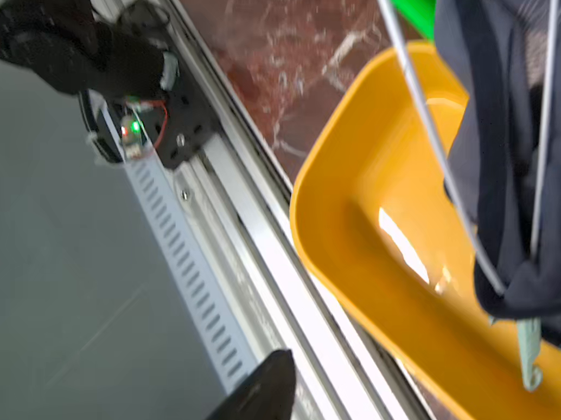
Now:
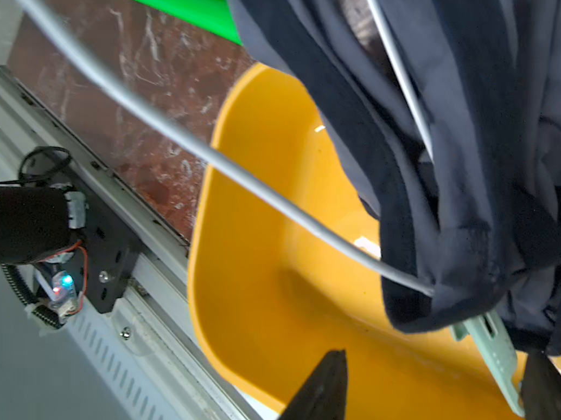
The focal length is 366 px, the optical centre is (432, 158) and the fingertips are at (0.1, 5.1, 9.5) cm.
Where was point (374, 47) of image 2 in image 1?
[535, 91]
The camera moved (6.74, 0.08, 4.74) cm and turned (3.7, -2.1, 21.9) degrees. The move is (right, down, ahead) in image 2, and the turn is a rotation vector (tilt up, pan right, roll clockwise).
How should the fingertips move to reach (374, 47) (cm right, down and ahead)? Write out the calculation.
Same point in image 1: (535, 91)
Lens distortion: small
Corrected for the turn = (535, 91) rotated by (-3.7, 2.1, -21.9) degrees = (520, 78)
Shift in x = 520 - 374 = 146 px
Pixels from centre = 520 - 432 = 88 px
Depth = (focal length · move right - pixels from centre · move ahead) / shift = (366 · 6.74 - 88 · 4.74) / 146 = (2466.84 - 417.12) / 146 = 2049.72 / 146 = 14.0 cm
Right of the camera ≈ -2.2 cm
Down from the camera ≈ -4.0 cm
Offset = (right, down, depth) - fingertips = (-2.2, -4.0, 14.0) - (0.1, 5.1, 9.5) = (-2.3, -9.1, 4.5) cm
Would closing now pinch that exact spot? no
